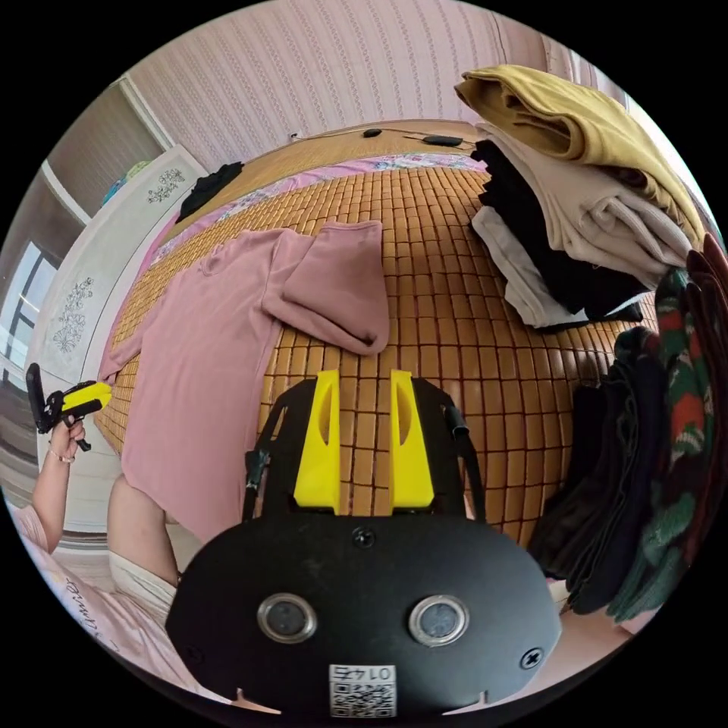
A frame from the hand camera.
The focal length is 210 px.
Q1. Is the surface at (412, 459) less than 50 mm out from the lens? Answer in JSON.
A1. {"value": false}

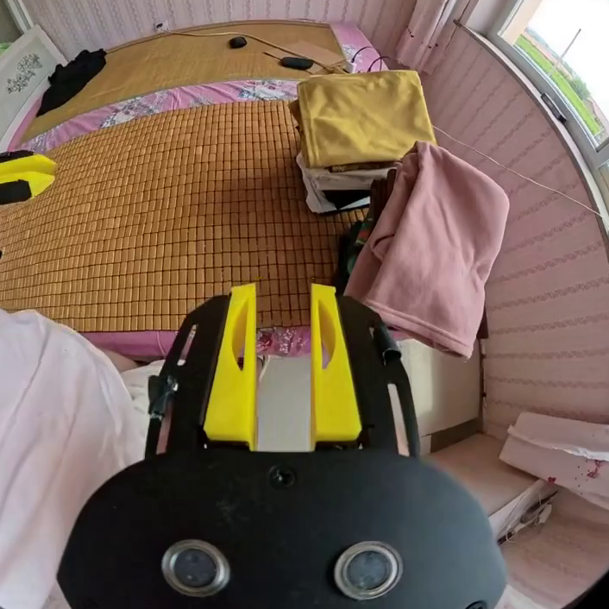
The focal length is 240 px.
Q2. Is the surface at (451, 256) less than 160 mm out from the lens? Answer in JSON.
A2. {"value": false}

